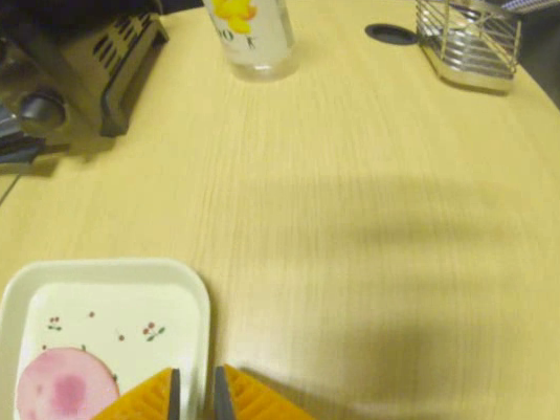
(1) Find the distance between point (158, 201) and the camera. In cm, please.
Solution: 20.4 centimeters
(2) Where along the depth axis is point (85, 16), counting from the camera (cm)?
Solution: 19.0 centimeters
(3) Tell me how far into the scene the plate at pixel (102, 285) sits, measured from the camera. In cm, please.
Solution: 16.8 centimeters
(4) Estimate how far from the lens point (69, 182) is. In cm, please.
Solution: 22.6 centimeters
